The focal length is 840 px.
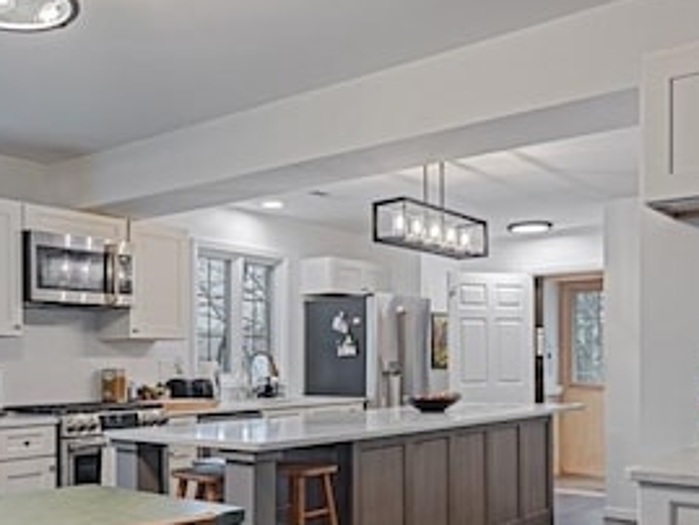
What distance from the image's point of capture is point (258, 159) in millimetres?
4323

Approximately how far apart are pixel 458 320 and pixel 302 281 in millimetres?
1896

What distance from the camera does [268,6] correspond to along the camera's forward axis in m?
3.19

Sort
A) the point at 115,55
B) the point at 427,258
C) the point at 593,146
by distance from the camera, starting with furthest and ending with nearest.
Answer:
the point at 427,258
the point at 593,146
the point at 115,55

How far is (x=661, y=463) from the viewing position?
265 centimetres

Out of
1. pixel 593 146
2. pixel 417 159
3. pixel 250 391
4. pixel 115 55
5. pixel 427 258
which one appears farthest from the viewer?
pixel 427 258

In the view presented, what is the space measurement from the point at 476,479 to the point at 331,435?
68.0 inches

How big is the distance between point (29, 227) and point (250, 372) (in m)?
2.58

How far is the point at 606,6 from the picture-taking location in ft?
11.0

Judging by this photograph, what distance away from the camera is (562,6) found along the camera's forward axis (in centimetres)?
335

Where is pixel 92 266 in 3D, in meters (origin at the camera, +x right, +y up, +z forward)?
(-1.62, -0.02, 5.09)

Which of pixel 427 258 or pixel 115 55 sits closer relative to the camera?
pixel 115 55

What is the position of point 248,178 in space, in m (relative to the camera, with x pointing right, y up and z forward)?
(-0.55, 0.44, 4.47)

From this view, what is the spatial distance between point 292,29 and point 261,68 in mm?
438

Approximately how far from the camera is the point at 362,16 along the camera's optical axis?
3.33 meters

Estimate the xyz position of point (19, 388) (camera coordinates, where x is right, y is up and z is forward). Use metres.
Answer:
(-2.07, -0.78, 4.93)

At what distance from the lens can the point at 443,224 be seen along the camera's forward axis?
5.53m

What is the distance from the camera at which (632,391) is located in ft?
22.6

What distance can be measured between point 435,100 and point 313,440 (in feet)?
4.97

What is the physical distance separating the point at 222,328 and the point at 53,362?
183 centimetres

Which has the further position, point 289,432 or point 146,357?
point 146,357

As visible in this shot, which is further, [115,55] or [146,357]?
[146,357]

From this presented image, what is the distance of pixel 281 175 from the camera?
4.44 metres
